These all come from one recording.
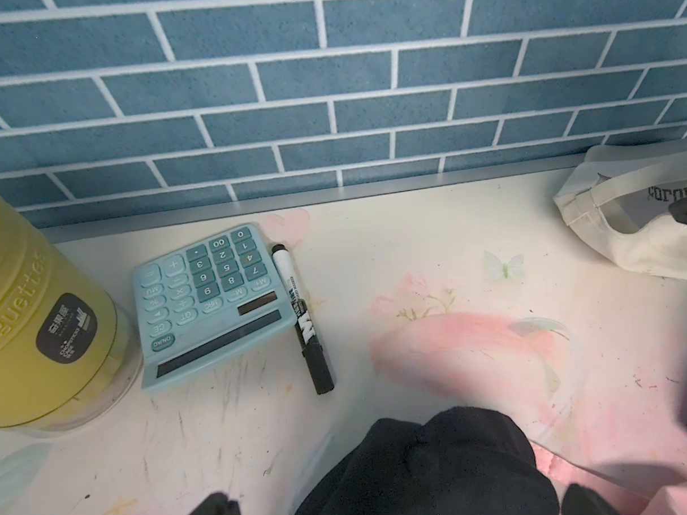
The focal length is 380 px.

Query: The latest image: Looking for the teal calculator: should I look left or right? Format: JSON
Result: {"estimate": "left"}
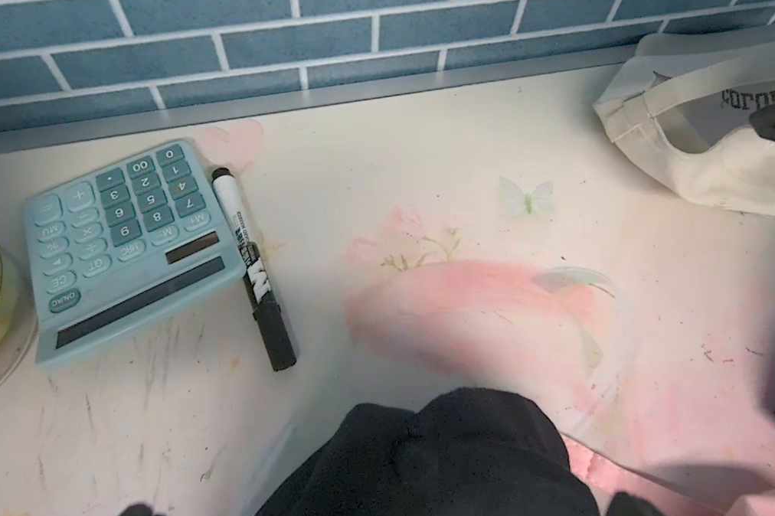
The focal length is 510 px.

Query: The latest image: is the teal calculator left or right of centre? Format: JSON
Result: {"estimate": "left"}
